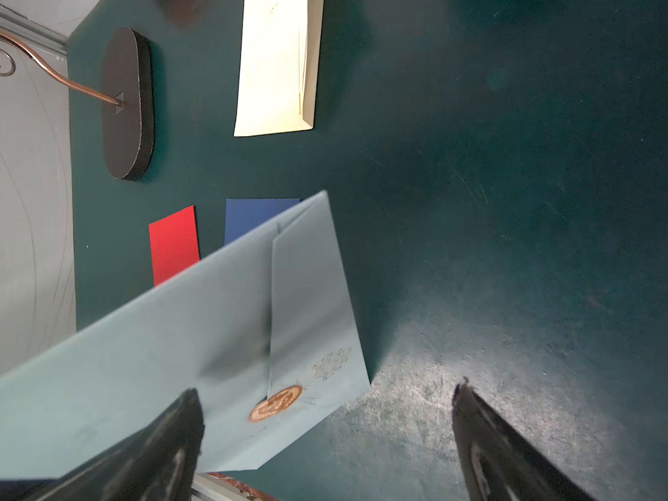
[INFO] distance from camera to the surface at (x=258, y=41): 31.1 cm
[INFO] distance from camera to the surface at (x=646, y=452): 16.9 cm
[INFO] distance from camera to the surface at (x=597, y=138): 17.9 cm
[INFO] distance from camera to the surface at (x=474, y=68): 21.0 cm
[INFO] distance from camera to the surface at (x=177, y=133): 38.3 cm
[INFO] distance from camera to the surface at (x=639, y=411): 17.1 cm
